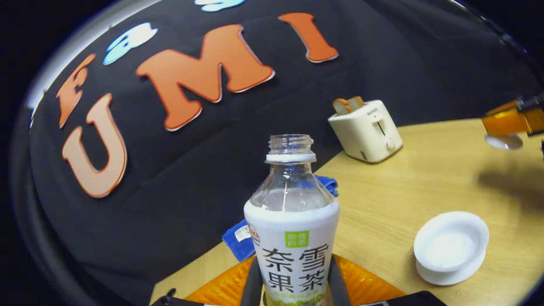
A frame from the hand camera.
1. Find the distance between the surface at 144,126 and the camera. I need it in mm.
The surface at 144,126 sits about 490 mm away.
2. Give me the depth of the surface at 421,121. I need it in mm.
617 mm, roughly.
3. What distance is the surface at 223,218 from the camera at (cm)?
Maybe 56.7 cm.
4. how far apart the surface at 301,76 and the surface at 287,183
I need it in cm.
My estimate is 56.4 cm.
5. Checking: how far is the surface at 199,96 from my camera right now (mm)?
The camera is 536 mm from the surface at 199,96.
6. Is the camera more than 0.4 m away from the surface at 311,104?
yes
